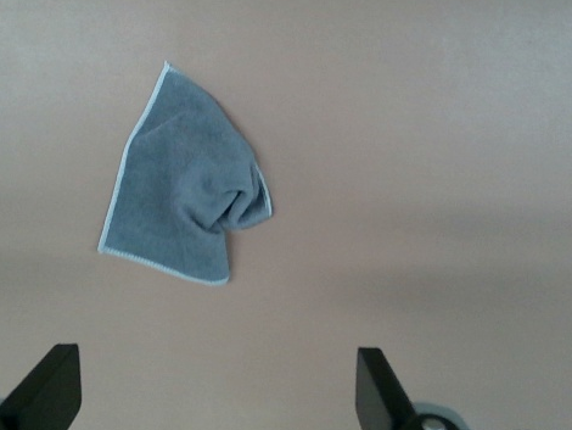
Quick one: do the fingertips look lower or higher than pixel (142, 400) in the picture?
higher
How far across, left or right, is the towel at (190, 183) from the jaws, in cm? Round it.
left: 5cm
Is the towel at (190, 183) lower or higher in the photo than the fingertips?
higher
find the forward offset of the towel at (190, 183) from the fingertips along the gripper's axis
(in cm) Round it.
approx. 33cm
